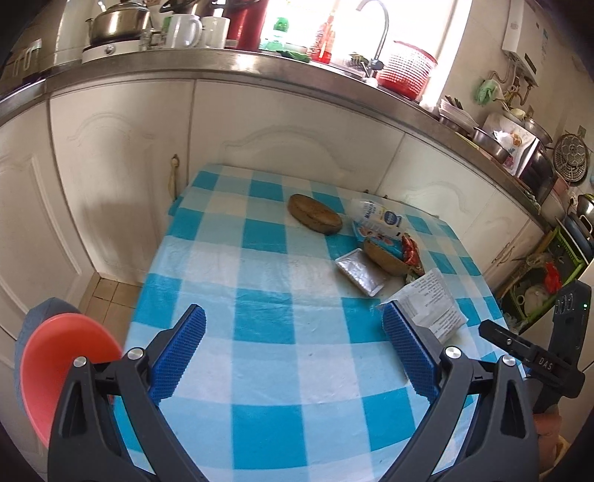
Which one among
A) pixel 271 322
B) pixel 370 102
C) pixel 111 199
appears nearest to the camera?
pixel 271 322

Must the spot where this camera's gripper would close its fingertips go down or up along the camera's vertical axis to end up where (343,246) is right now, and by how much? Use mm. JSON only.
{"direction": "up", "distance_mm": 30}

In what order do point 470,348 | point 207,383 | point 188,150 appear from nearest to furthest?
point 207,383 → point 470,348 → point 188,150

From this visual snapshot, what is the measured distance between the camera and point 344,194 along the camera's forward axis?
0.44m

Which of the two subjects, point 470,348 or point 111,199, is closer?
point 470,348

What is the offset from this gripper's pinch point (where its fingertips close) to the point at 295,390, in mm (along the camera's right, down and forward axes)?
(2, 87, 28)

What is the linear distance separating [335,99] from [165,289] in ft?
1.24

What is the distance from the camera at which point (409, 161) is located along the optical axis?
42.4cm

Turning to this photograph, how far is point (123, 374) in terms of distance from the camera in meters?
0.05

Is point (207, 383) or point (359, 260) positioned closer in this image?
point (207, 383)

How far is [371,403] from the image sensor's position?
160 millimetres

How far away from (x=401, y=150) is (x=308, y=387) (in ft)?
1.47

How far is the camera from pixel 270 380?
0.16m

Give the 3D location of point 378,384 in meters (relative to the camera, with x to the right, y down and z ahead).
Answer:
(0.081, 0.135, 0.176)

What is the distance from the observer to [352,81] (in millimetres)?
293

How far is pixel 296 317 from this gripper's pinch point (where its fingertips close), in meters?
0.09

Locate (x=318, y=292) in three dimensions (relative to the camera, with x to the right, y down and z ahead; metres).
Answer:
(0.027, 0.054, 0.243)

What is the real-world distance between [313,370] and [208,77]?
17.00 inches

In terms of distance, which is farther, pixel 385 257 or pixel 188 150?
pixel 188 150

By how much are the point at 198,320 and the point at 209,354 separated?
86mm

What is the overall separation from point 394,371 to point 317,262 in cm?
15.7

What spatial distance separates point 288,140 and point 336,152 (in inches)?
3.78

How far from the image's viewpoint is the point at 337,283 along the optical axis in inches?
10.28

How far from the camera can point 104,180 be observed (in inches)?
15.14

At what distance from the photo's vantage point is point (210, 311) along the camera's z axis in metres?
0.19

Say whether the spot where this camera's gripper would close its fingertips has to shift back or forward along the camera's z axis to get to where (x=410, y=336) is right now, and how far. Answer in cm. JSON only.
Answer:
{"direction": "back", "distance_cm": 5.2}

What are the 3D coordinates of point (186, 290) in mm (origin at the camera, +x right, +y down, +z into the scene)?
(-103, 46, 199)
